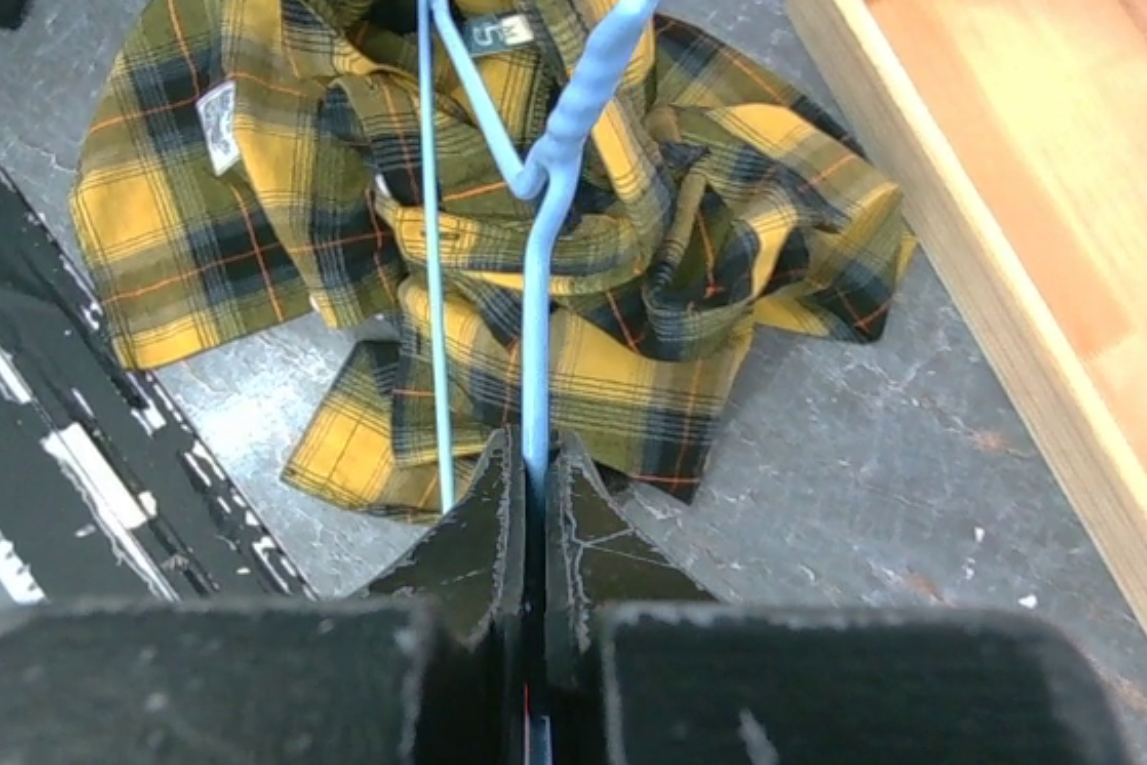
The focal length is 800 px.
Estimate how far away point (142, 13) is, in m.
0.464
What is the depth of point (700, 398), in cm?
43.3
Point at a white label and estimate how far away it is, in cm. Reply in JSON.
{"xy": [222, 122], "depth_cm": 44.4}
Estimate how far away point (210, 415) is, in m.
0.462
